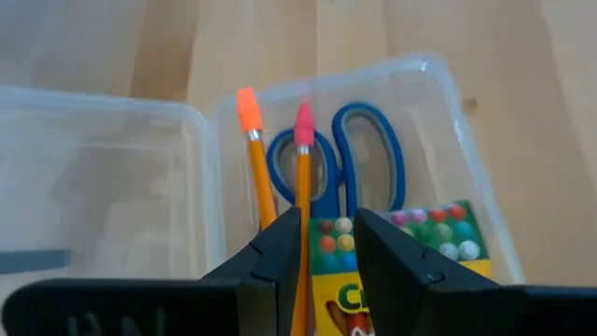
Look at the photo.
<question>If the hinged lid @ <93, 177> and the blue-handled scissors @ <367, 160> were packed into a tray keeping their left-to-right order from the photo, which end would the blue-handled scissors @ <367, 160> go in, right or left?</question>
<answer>Right.</answer>
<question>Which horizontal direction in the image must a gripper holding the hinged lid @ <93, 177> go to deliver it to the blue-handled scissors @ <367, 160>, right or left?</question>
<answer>Right.</answer>
